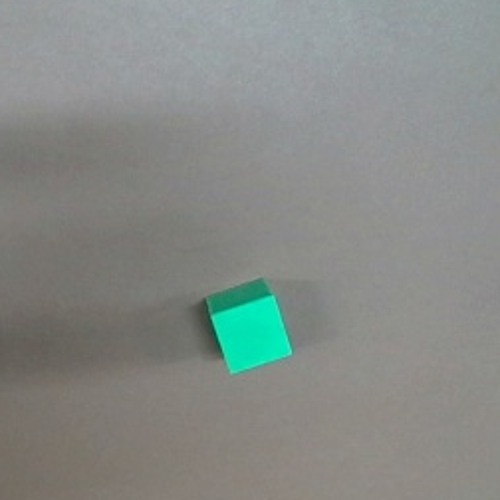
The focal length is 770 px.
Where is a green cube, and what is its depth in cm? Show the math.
Location: (245, 312)
Edges: (236, 286), (262, 364)
Apparent size = √((262 - 236)² + (364 - 286)²) = 82 px
Real size ≈ 4.6 cm
Depth = focal length × real size / apparent size = 770 × 4.6 / 82 = 43.2 cm
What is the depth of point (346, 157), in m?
0.41
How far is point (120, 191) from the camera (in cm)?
41.9
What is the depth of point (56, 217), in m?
0.42
